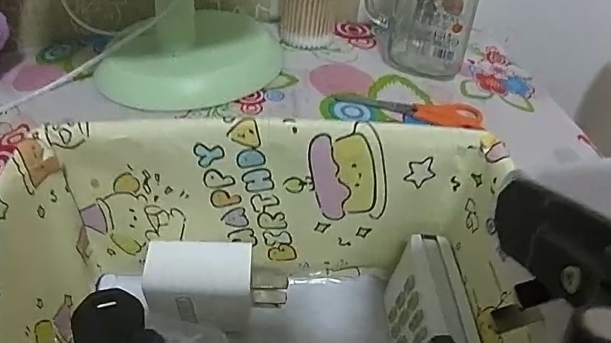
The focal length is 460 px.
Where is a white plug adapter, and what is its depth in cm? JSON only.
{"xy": [203, 287], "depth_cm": 18.1}
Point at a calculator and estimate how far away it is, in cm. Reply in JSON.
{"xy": [424, 309], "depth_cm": 17.5}
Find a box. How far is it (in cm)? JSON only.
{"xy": [435, 152], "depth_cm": 17.8}
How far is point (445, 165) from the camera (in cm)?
18.2
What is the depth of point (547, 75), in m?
0.608
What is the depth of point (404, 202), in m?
0.192
